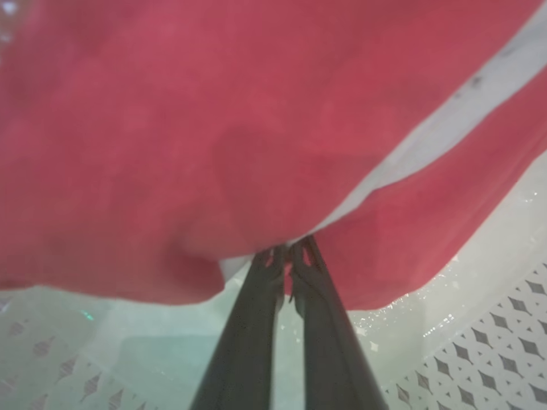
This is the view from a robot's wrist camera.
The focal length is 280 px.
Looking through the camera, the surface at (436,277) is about 14.4 cm away.
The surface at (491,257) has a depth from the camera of 14.3 cm.
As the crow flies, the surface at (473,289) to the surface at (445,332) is 2.9 cm.
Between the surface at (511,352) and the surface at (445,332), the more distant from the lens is the surface at (445,332).
